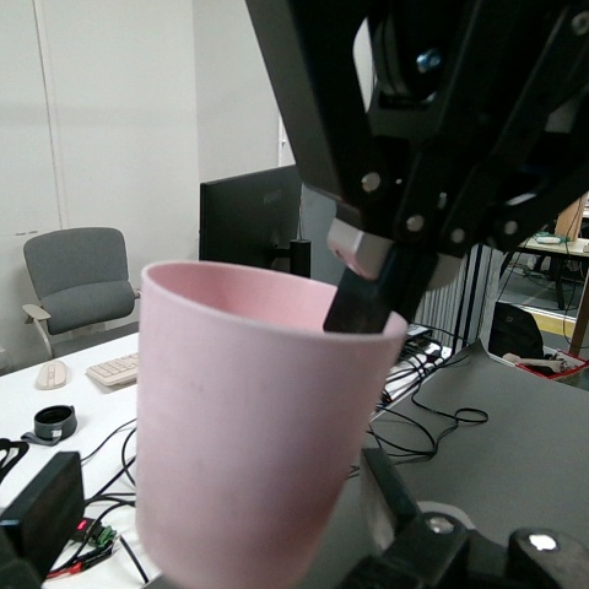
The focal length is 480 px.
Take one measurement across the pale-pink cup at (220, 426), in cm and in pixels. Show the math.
Real span: about 7.2 cm
Edges: (138, 422), (364, 434)
Span in the image = sqrt((364 - 138)^2 + (434 - 422)^2) = 226 px
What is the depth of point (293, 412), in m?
0.133
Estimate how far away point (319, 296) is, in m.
0.203
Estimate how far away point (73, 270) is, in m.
2.090
